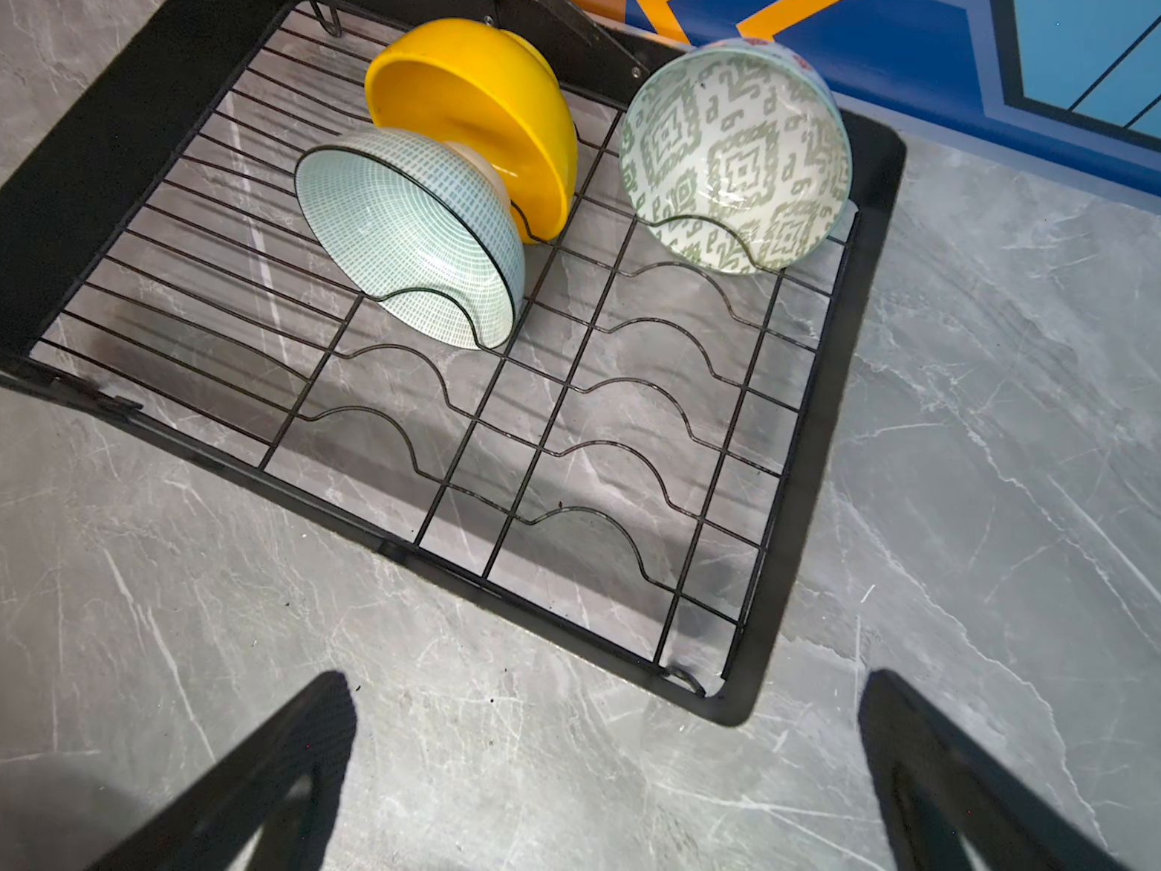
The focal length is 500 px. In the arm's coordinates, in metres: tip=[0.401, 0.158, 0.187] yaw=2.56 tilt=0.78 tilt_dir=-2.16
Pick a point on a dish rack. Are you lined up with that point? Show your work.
Dish rack: at (590, 470)
Going straight down, the gripper lands at: (607, 623)
Gap right in the image ≈ -0.009 m
Gap up in the image ≈ 0.075 m
Image right, in the arm's axes = (cos(yaw), sin(yaw)) = (cos(2.56), sin(2.56)) = (-0.836, 0.549)
Image up, in the arm's axes = (-sin(yaw), cos(yaw)) = (-0.549, -0.836)
Move = gap right · image right + gap up · image up = -0.009 · (-0.836, 0.549) + 0.075 · (-0.549, -0.836) = (-0.034, -0.068) m
New position = tip + move = (0.401, 0.158) + (-0.034, -0.068) = (0.367, 0.090) m
Distance to move = √((-0.034)² + (-0.068)²) = 0.076 m
Lined up (within 0.02 m)? 0.076 ≥ 0.02, so no
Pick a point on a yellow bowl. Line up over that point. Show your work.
Yellow bowl: at (495, 104)
Going straight down, the gripper lands at: (607, 623)
Gap right in the image ≈ -0.048 m
Gap up in the image ≈ 0.206 m
Image right, in the arm's axes = (cos(yaw), sin(yaw)) = (cos(2.56), sin(2.56)) = (-0.836, 0.549)
Image up, in the arm's axes = (-sin(yaw), cos(yaw)) = (-0.549, -0.836)
Move = gap right · image right + gap up · image up = -0.048 · (-0.836, 0.549) + 0.206 · (-0.549, -0.836) = (-0.073, -0.199) m
New position = tip + move = (0.401, 0.158) + (-0.073, -0.199) = (0.328, -0.041) m
Distance to move = √((-0.073)² + (-0.199)²) = 0.212 m
Lined up before moving (within 0.02 m)? 0.212 ≥ 0.02, so no
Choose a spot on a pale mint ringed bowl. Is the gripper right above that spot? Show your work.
Pale mint ringed bowl: at (406, 215)
Going straight down, the gripper lands at: (607, 623)
Gap right in the image ≈ -0.109 m
Gap up in the image ≈ 0.198 m
Image right, in the arm's axes = (cos(yaw), sin(yaw)) = (cos(2.56), sin(2.56)) = (-0.836, 0.549)
Image up, in the arm's axes = (-sin(yaw), cos(yaw)) = (-0.549, -0.836)
Move = gap right · image right + gap up · image up = -0.109 · (-0.836, 0.549) + 0.198 · (-0.549, -0.836) = (-0.018, -0.225) m
New position = tip + move = (0.401, 0.158) + (-0.018, -0.225) = (0.383, -0.067) m
Distance to move = √((-0.018)² + (-0.225)²) = 0.226 m
Lined up (within 0.02 m)? 0.226 ≥ 0.02, so no
